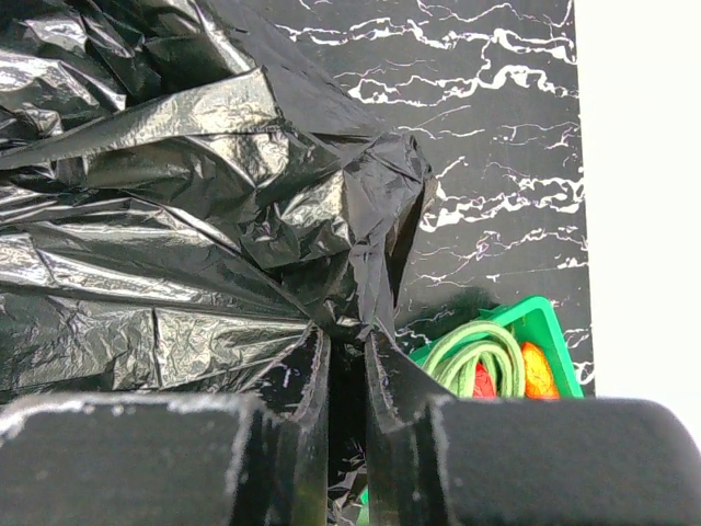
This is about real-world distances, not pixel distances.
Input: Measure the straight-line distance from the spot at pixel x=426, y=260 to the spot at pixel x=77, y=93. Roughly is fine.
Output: Close to 0.36 m.
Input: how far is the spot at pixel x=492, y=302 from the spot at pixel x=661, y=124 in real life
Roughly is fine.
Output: The distance is about 0.24 m.
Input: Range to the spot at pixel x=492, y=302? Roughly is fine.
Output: I'd say 0.48 m.
